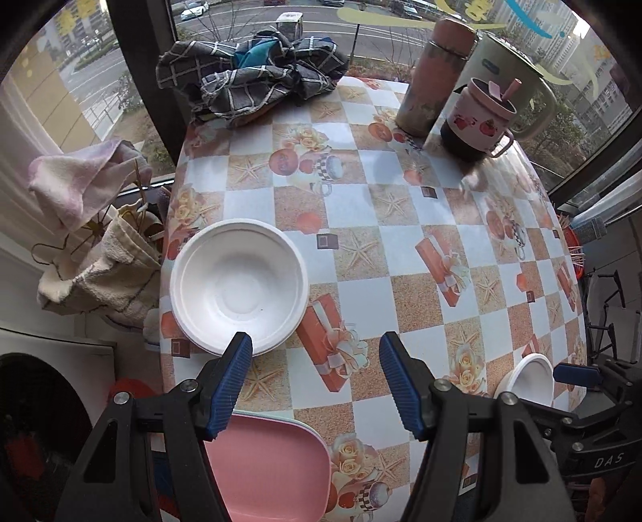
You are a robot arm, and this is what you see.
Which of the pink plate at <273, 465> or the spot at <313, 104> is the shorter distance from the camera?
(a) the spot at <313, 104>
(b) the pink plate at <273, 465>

b

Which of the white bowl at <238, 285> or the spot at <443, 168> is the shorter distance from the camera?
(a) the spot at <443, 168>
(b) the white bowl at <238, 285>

b

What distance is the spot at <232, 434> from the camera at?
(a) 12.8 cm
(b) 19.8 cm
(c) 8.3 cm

b

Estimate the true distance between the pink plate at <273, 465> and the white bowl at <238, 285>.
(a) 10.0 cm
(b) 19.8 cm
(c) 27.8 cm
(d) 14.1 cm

b

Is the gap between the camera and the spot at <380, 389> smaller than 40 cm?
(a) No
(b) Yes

b

